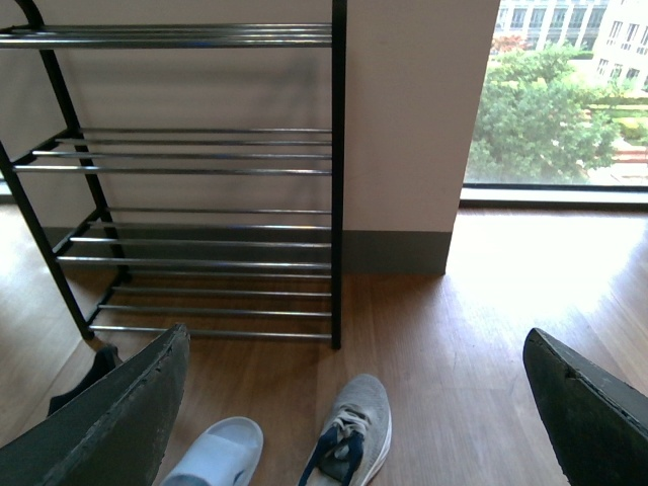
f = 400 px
[request] Say the depth of point (252, 336). Tell me briefly.
[reply] 760 mm.
[request] What's the distance to point (603, 399) from the camera position? Tell me briefly.
[reply] Roughly 74 mm from the viewpoint.
[request] Give the depth of point (77, 298) relative to the camera. Tell me briefly.
[reply] 847 mm or so.
[request] What is the depth value of point (571, 267)? Answer in a sentence.
[reply] The camera is 982 mm from point (571, 267).
